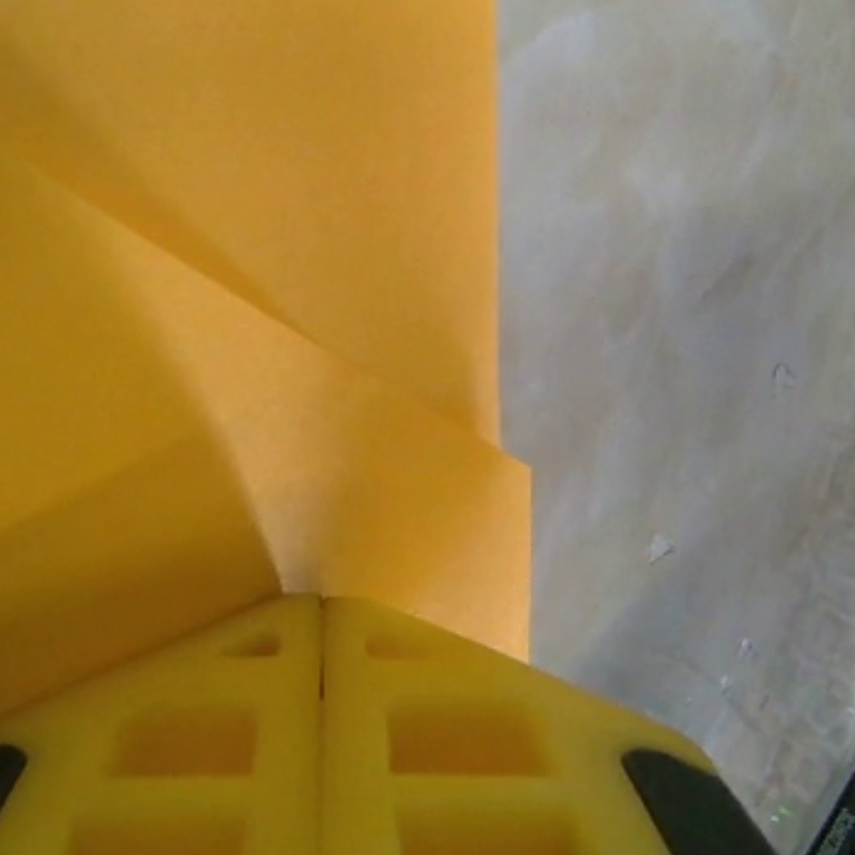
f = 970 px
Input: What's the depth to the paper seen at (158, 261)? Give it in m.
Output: About 0.068 meters.
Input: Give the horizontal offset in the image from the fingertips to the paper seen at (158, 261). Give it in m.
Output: From here, 0.012 meters left.
